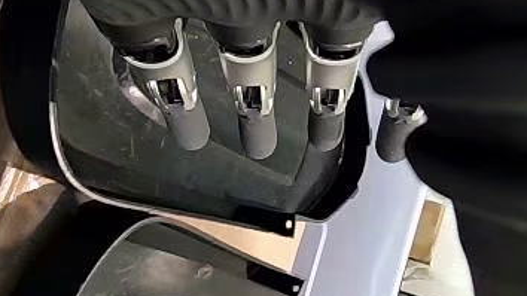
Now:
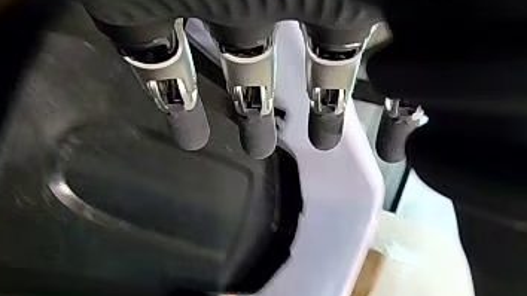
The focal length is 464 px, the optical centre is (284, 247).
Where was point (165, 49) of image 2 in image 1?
on the gripper
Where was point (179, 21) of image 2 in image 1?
on the gripper
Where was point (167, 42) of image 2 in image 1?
on the gripper
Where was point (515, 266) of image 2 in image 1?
on the gripper
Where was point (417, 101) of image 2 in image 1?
on the gripper
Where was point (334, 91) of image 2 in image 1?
on the gripper
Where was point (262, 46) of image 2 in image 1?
on the gripper
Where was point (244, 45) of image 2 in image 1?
on the gripper
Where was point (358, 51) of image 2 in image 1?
on the gripper
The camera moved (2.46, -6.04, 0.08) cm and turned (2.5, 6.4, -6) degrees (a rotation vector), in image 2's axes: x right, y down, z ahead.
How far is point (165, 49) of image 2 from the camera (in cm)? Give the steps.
In image 1: it moves with the camera, so can't triangulate
Depth by eye ≈ 12.5 cm
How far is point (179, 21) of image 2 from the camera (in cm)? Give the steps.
In image 1: it moves with the camera, so can't triangulate
Depth by eye ≈ 12.3 cm
